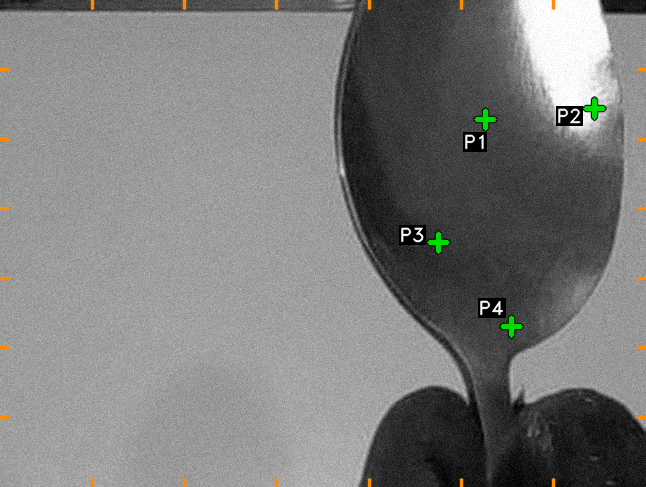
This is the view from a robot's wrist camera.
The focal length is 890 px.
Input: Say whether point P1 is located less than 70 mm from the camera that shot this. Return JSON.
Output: {"value": false}
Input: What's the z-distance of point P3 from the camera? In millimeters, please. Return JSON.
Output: {"value_mm": 109}
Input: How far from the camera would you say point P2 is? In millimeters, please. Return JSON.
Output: {"value_mm": 119}
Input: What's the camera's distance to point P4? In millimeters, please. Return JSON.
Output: {"value_mm": 109}
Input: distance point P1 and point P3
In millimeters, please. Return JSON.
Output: {"value_mm": 17}
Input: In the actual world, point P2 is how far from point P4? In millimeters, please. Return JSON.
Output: {"value_mm": 33}
